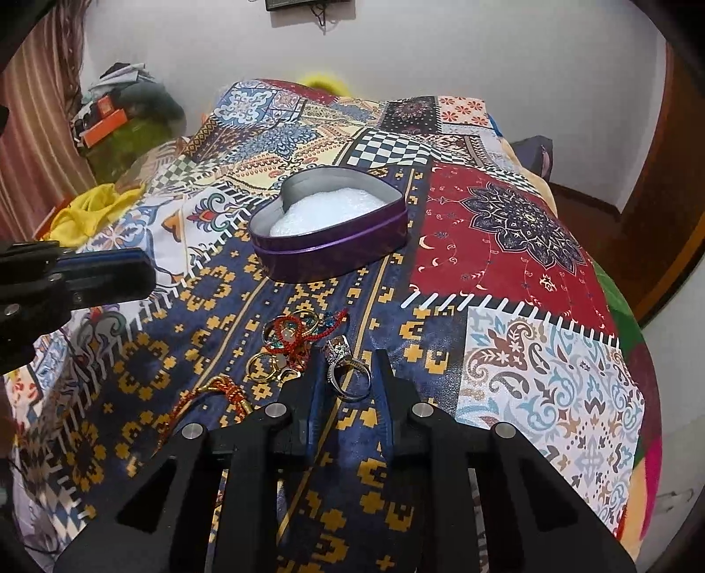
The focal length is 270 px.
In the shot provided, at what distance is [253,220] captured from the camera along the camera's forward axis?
166 mm

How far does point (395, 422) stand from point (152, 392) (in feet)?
0.431

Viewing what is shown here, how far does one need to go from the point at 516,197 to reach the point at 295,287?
217 millimetres

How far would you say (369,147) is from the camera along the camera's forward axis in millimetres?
283

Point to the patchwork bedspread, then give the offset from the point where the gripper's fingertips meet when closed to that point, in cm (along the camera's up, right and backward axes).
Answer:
[507,273], offset (4.7, 9.9, -1.6)

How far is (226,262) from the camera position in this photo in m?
0.190

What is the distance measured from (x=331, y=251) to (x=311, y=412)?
0.096 meters

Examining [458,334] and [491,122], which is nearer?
[458,334]

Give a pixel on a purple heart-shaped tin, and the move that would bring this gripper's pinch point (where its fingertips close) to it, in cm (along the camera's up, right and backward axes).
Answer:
(328, 245), offset (6.2, -1.0, -2.2)

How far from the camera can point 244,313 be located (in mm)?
156

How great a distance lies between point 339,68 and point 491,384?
1455 mm

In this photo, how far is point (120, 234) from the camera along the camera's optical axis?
18.2cm

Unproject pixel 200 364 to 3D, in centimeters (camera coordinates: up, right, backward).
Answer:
(-4.1, -8.0, -13.3)

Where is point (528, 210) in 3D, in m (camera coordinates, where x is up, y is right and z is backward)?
(0.072, 0.165, -0.195)

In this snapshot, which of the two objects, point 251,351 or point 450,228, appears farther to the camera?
point 450,228

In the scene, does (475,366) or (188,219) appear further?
(188,219)

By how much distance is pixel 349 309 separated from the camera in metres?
0.148

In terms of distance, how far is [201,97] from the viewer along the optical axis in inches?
45.36

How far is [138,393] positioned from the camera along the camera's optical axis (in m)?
0.113
